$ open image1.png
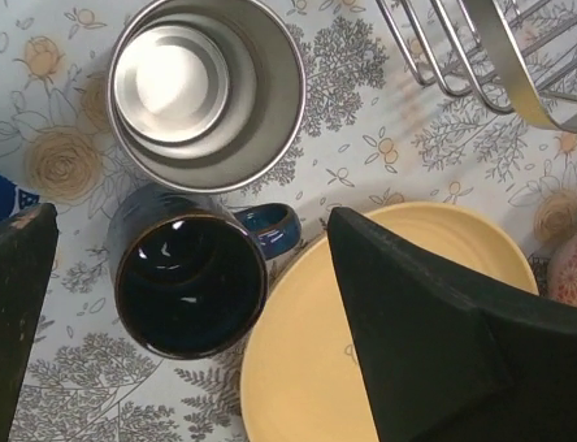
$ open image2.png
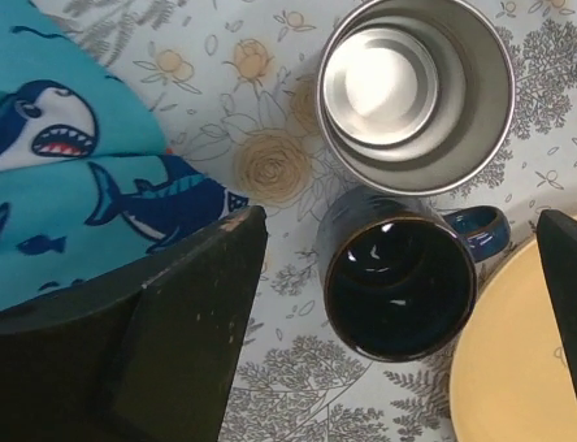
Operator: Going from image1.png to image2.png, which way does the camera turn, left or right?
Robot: left
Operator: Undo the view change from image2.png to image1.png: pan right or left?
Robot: left
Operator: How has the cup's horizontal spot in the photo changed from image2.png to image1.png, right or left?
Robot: left
